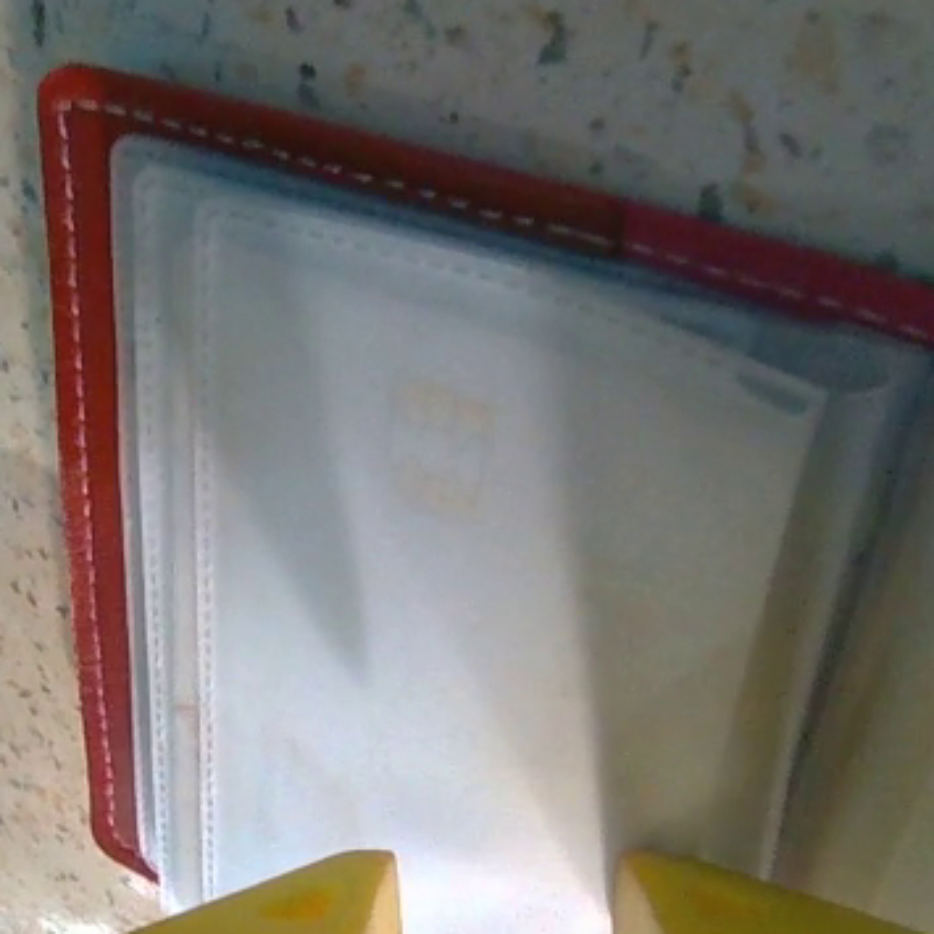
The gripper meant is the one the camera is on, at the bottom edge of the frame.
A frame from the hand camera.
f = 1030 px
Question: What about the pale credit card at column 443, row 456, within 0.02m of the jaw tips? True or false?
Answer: False.

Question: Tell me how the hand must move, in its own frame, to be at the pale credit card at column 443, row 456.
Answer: Left by 0.006m, up by 0.039m, forward by 0.011m.

